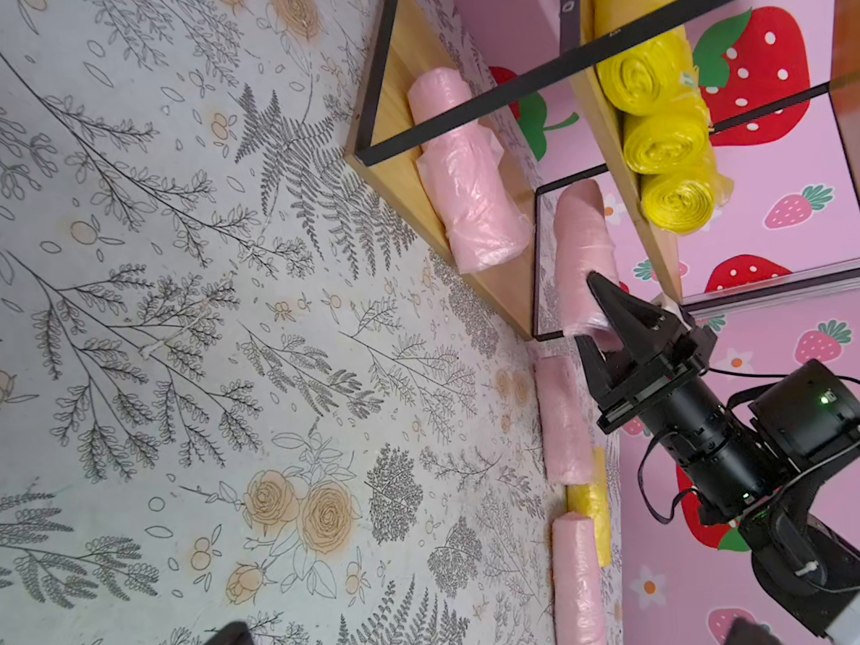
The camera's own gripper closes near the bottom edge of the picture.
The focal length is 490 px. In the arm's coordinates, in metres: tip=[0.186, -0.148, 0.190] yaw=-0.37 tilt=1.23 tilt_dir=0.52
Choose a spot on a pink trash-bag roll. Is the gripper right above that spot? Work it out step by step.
Pink trash-bag roll: at (583, 231)
Spot straight below the gripper: (72, 602)
Offset right in the image: about 0.250 m
Offset up in the image: about 0.258 m
Image right, in the arm's axes = (cos(yaw), sin(yaw)) = (cos(-0.37), sin(-0.37)) = (0.932, -0.362)
Image up, in the arm's axes = (-sin(yaw), cos(yaw)) = (0.362, 0.932)
Move = offset right * image right + offset up * image up = 0.250 * (0.932, -0.362) + 0.258 * (0.362, 0.932) = (0.326, 0.150) m
Target = tip + move = (0.186, -0.148) + (0.326, 0.150) = (0.512, 0.002) m
Length of the move = sqrt(0.326^2 + 0.150^2) = 0.359 m
Lined up (within 0.02 m)? 0.359 >= 0.02, so no
